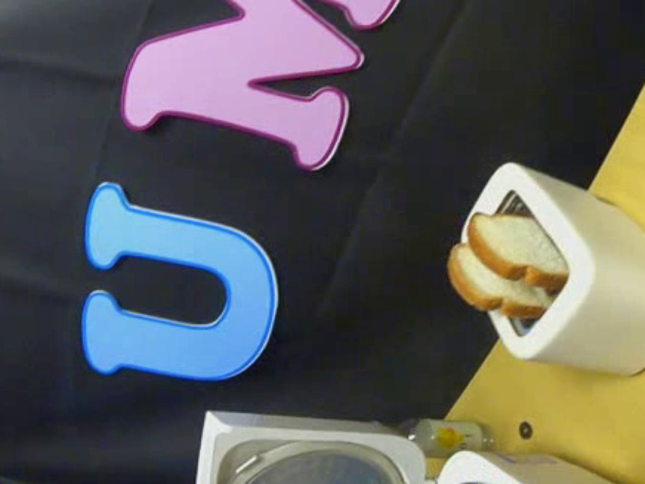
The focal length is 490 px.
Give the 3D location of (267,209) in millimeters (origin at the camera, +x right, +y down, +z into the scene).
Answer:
(-76, -51, 648)

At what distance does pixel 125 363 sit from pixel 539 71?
777 mm

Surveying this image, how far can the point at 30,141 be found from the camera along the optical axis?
0.583 m

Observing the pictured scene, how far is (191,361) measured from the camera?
702 millimetres

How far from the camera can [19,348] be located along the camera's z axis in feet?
2.194

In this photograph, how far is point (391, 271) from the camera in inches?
27.13

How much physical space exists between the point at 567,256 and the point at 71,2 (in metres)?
0.703

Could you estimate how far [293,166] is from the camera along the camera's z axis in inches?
24.66

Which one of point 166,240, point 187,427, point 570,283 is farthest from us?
point 187,427

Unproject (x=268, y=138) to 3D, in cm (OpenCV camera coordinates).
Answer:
(-7.3, -15.3, 61.0)

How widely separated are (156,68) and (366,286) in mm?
457

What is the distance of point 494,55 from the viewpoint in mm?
567

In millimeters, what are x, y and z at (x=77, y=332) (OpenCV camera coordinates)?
(-394, 148, 674)

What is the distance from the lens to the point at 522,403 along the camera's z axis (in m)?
0.573

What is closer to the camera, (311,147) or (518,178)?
(518,178)

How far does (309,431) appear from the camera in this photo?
1.252 ft

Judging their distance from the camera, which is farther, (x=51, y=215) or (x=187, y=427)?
(x=187, y=427)

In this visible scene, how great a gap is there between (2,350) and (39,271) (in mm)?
192

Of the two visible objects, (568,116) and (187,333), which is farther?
(187,333)

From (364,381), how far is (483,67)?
1.871 ft

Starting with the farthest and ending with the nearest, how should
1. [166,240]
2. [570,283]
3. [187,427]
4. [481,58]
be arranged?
[187,427], [166,240], [481,58], [570,283]

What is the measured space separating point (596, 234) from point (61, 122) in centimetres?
66.6

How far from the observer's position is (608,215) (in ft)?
1.388
